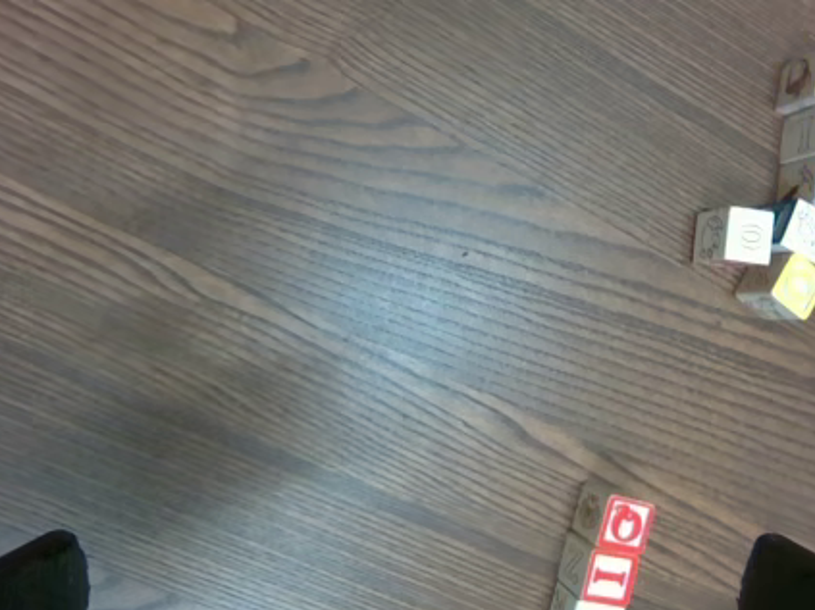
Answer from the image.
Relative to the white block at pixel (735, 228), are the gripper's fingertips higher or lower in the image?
Lower
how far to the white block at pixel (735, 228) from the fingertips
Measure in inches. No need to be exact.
About 13 inches
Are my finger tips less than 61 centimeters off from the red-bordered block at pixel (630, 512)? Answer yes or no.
Yes
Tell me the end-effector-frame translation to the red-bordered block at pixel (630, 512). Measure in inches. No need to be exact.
5 inches right, 6 inches down and 8 inches forward
